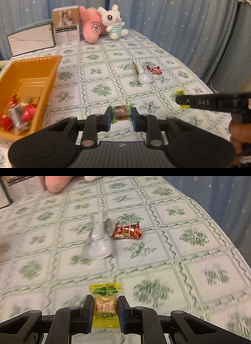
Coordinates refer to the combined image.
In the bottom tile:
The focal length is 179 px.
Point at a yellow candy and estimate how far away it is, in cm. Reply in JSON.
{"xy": [106, 307], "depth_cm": 13.6}
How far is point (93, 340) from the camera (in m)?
0.201
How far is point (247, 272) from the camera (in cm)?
21.1
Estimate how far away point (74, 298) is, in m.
0.251
